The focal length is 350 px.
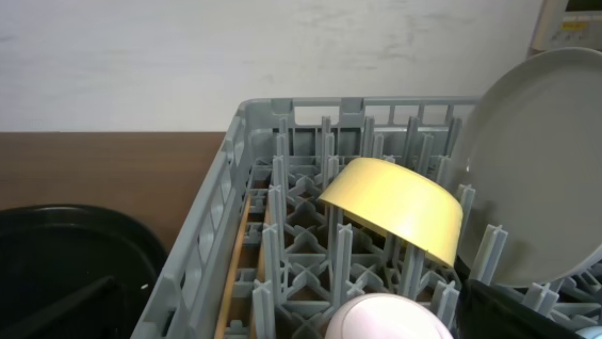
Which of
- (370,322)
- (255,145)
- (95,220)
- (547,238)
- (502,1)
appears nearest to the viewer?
(370,322)

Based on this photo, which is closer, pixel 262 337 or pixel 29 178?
pixel 262 337

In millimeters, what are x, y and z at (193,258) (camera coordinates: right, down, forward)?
(-72, 59, 228)

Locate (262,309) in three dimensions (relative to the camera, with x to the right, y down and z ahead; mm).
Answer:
(-23, 83, 203)

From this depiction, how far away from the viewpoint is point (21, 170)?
0.51 meters

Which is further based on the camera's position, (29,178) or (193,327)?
(29,178)

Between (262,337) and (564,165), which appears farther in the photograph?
(564,165)

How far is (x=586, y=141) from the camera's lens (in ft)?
0.80

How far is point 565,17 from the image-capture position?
1.707 feet

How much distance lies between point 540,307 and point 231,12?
0.53 metres

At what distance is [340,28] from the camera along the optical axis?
0.55 meters

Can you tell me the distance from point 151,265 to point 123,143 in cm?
34.0

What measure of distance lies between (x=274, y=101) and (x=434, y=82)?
0.29 metres

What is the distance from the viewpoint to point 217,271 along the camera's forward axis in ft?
0.91

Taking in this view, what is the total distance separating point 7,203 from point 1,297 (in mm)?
191

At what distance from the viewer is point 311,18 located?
54.3cm

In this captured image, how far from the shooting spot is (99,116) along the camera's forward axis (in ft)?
2.04

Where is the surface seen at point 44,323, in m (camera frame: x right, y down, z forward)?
(-0.050, 0.030, 0.065)

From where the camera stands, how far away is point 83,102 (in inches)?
24.00

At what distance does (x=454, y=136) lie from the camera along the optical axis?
441 mm

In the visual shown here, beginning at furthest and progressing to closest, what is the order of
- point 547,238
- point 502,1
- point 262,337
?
1. point 502,1
2. point 547,238
3. point 262,337

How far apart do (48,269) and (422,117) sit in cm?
45.3

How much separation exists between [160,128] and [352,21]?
1.261ft
